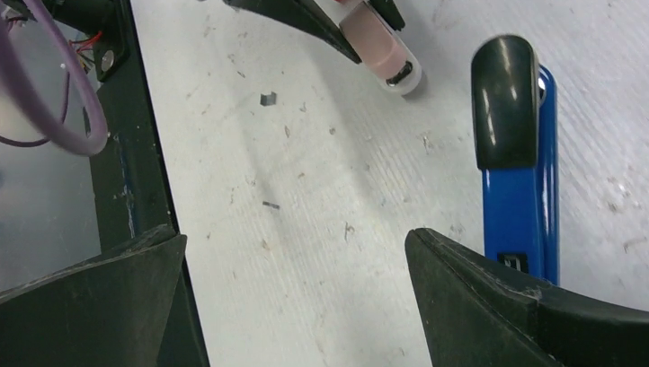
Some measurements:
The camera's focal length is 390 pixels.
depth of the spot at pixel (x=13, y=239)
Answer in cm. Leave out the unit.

61.7

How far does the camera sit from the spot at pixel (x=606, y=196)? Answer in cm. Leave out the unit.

20.7

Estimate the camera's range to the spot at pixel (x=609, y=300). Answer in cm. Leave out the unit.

20.0

